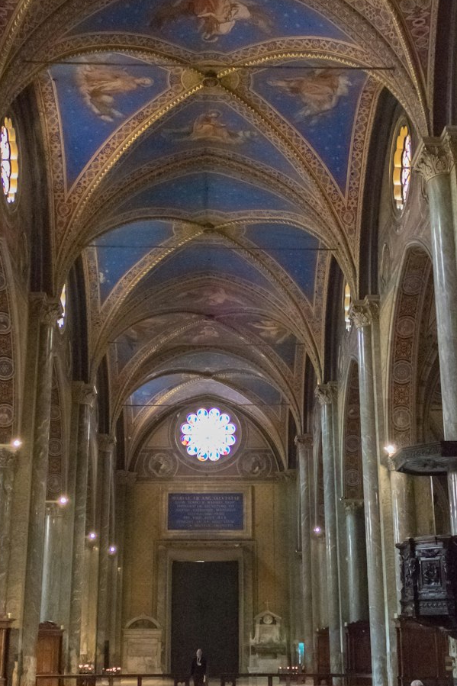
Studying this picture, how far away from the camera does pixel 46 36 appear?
15.9 metres

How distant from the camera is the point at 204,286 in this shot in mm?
29917

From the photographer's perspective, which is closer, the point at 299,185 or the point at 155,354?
the point at 299,185

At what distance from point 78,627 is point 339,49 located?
17610 millimetres

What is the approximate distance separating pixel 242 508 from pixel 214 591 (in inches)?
156

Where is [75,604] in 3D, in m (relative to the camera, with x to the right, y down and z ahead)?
(-4.48, 7.65, 25.92)

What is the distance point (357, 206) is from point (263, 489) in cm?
2204

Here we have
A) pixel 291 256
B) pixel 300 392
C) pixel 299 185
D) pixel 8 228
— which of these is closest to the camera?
pixel 8 228

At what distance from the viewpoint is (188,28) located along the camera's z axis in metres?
18.3

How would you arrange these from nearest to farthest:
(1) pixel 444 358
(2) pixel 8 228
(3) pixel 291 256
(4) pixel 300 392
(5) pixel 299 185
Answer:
(1) pixel 444 358 → (2) pixel 8 228 → (5) pixel 299 185 → (3) pixel 291 256 → (4) pixel 300 392

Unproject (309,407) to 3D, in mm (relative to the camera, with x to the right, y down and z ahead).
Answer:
(2969, 2356, 32771)

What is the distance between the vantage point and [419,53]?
1543 cm

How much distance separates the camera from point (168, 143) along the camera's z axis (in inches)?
873

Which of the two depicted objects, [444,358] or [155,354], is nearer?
[444,358]

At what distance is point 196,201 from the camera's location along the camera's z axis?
2459 cm

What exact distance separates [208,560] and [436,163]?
28411 millimetres

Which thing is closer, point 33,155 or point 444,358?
point 444,358

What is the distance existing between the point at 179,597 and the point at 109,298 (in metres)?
18.2

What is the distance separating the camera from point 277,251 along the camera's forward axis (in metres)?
26.3

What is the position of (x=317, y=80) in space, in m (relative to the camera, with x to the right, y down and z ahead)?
(1.92, -5.70, 19.60)

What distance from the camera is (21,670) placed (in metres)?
17.9

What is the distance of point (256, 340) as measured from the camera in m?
33.1

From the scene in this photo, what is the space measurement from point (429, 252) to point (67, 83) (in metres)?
8.67
